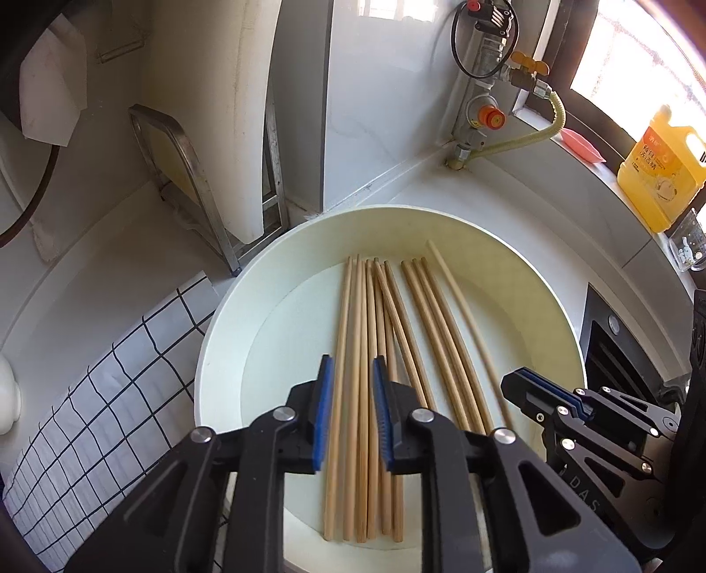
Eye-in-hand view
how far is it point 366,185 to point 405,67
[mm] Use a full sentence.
Taking depth into account, point 366,185 and point 405,67 are 144 millimeters apart.
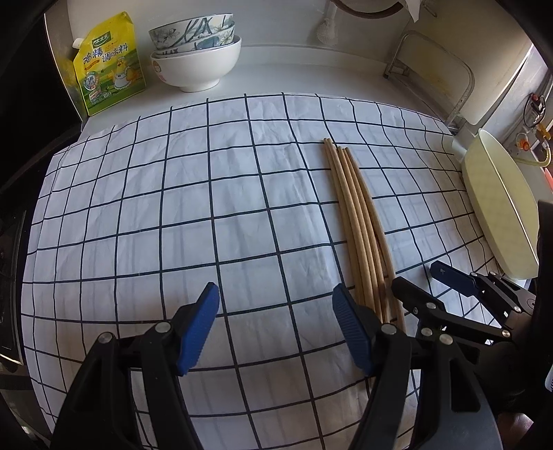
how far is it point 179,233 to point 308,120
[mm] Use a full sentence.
Taking depth into account, point 179,233 and point 308,120 are 193 millimeters apart.
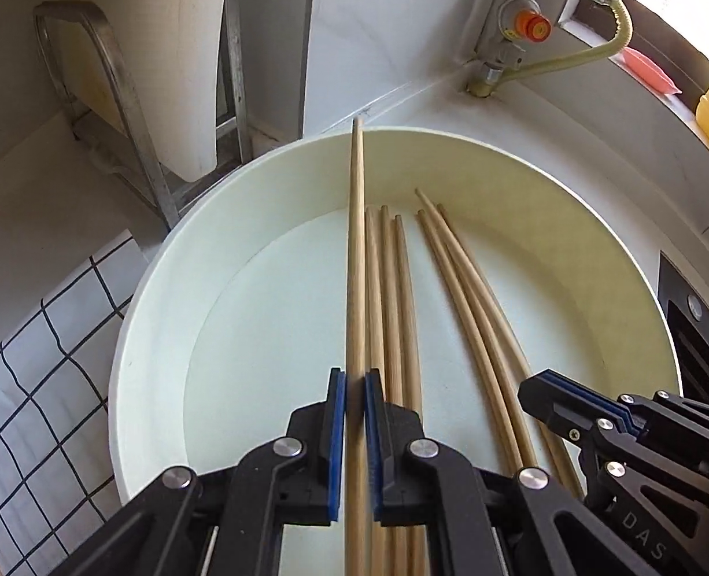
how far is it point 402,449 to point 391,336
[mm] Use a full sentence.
Taking depth into account, point 402,449 and point 391,336 are 110 millimeters apart.
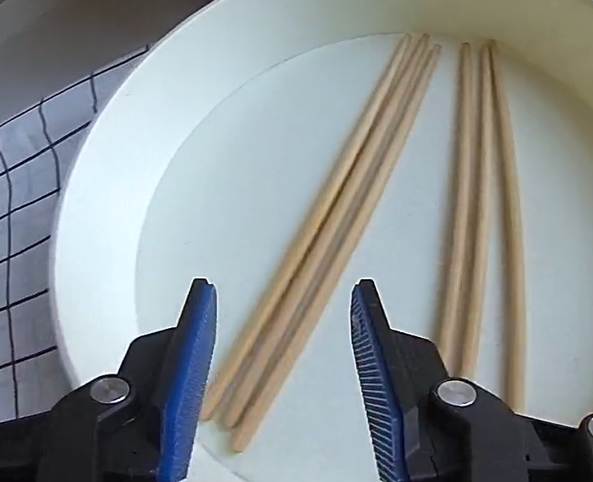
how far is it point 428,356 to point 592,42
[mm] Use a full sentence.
Taking depth into account, point 428,356 and point 592,42 are 210 millimeters apart.
